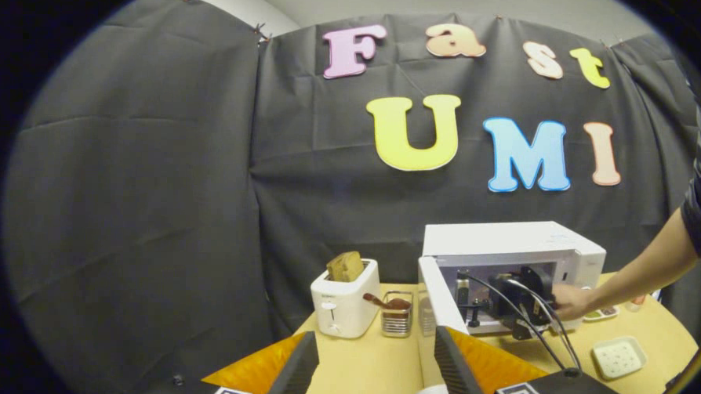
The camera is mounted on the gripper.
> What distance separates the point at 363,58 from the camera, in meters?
About 0.935 m.
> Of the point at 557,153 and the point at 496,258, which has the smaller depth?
The point at 496,258.
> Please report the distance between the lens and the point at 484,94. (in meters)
About 0.824 m.
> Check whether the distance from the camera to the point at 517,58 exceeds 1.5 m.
No.
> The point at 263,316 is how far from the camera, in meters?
About 0.848 m.
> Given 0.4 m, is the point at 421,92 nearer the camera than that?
No.
